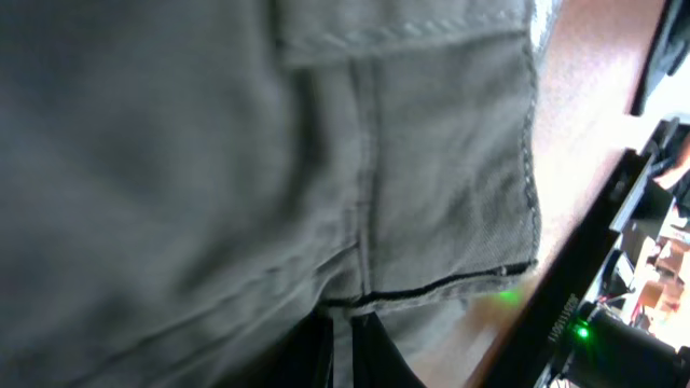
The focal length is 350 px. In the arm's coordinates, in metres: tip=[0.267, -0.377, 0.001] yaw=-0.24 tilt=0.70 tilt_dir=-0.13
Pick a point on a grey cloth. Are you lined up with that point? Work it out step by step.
Grey cloth: pixel (266, 154)
Where the gripper would land if lowered vertically: (329, 306)
Gap right in the picture ≈ -0.013 m
Gap up in the picture ≈ 0.046 m
Picture right, in the arm's axes = (cos(yaw), sin(yaw)) = (cos(-0.24), sin(-0.24)) = (0.971, -0.238)
Picture up, in the arm's axes = (-sin(yaw), cos(yaw)) = (0.238, 0.971)
Move = gap right * picture right + gap up * picture up = -0.013 * (0.971, -0.238) + 0.046 * (0.238, 0.971) = (-0.002, 0.048) m
Target = tip + move = (0.267, -0.377) + (-0.002, 0.048) = (0.265, -0.329) m
Distance to move = sqrt((-0.002)^2 + 0.048^2) = 0.048 m
Lined up (within 0.02 m)? 0.048 >= 0.02, so no
